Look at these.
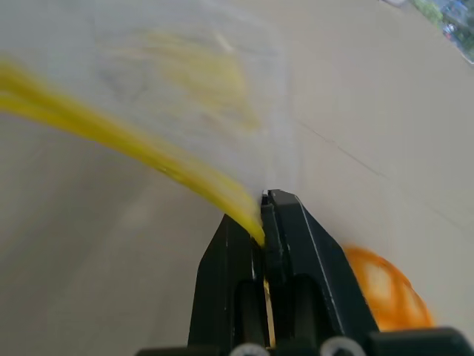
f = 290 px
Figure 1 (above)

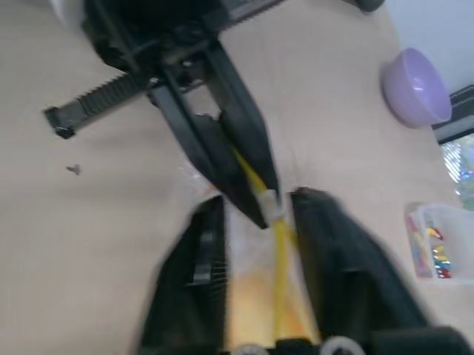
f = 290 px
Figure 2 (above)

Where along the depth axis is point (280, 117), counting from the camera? Around 300 mm.
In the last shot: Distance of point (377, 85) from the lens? Around 450 mm.
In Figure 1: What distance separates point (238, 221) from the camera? Around 72 mm.
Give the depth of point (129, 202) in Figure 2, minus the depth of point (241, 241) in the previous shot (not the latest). 125 mm.
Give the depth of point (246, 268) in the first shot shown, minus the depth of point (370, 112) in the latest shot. -349 mm.
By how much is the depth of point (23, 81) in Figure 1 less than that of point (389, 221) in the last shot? 248 mm.
